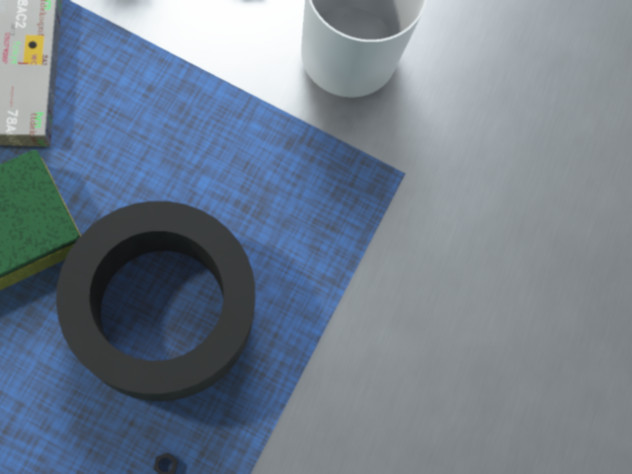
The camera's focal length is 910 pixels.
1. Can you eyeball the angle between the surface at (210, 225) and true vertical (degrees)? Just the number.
90
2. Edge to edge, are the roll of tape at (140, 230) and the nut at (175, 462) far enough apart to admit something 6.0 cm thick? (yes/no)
No
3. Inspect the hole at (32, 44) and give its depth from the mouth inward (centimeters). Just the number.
0.8
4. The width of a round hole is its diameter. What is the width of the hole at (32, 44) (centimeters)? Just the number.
0.6
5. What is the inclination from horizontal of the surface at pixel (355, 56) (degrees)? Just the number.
88
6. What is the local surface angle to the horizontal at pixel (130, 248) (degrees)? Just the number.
90
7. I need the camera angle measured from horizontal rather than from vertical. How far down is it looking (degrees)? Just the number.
74
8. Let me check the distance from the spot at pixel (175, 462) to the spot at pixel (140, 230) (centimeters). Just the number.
13.9
